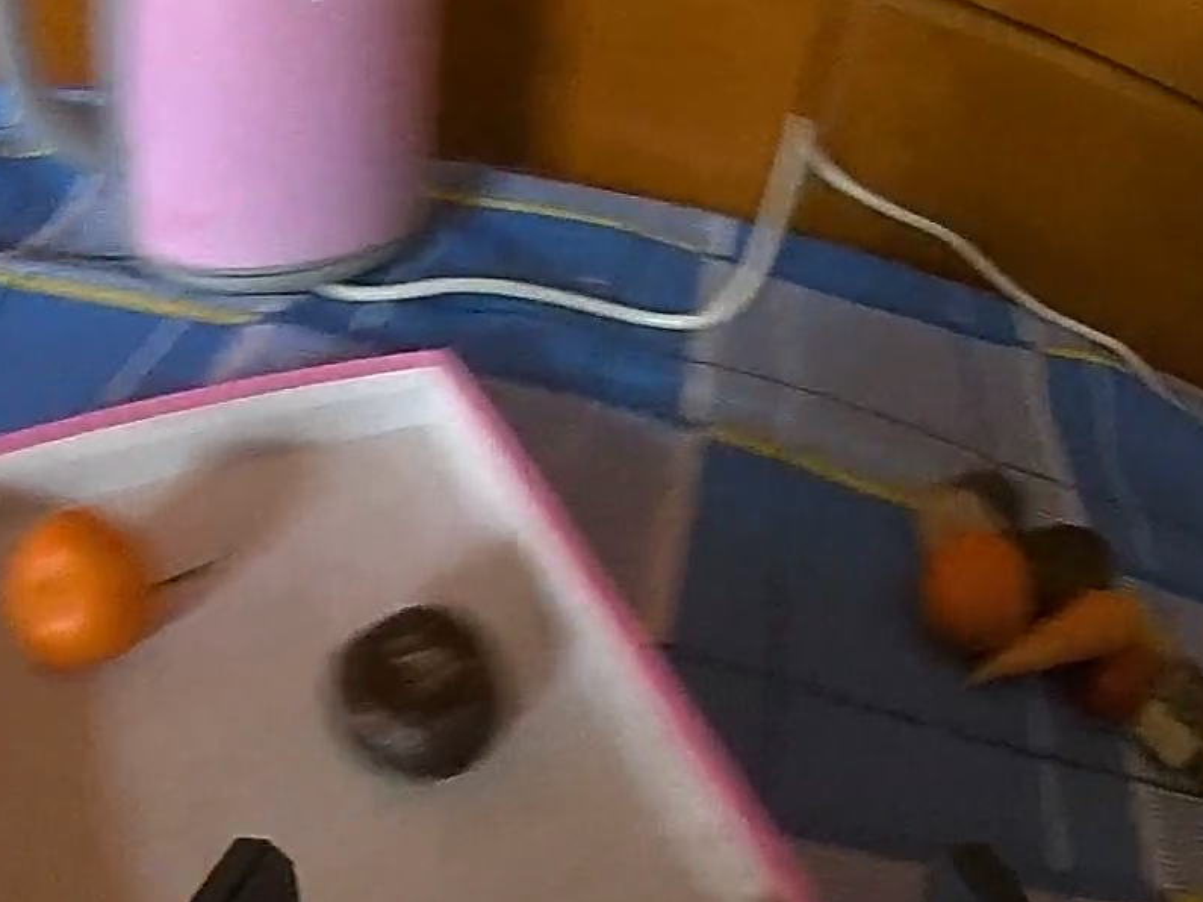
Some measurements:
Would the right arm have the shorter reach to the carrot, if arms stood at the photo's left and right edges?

yes

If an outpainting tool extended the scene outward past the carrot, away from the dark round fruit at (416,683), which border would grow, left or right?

right

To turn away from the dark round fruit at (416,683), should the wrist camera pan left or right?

right

